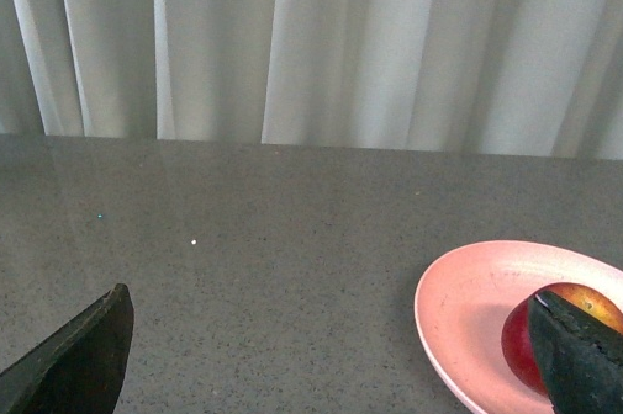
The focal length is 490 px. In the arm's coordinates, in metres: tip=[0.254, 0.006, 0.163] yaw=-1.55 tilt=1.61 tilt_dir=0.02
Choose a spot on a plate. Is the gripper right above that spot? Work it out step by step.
Plate: at (466, 319)
Where the gripper would land: below the picture
Error right in the picture ≈ 0.160 m
Error up in the picture ≈ 0.248 m
Picture right, in the arm's axes = (cos(yaw), sin(yaw)) = (cos(-1.55), sin(-1.55)) = (0.021, -1.000)
Picture up, in the arm's axes = (-sin(yaw), cos(yaw)) = (1.000, 0.021)
Move = error right * picture right + error up * picture up = 0.160 * (0.021, -1.000) + 0.248 * (1.000, 0.021) = (0.251, -0.155) m
Goal = tip + move = (0.254, 0.006) + (0.251, -0.155) = (0.505, -0.149) m
Length of the move = sqrt(0.251^2 + (-0.155)^2) = 0.295 m
Lined up (within 0.02 m)? 0.295 >= 0.02, so no
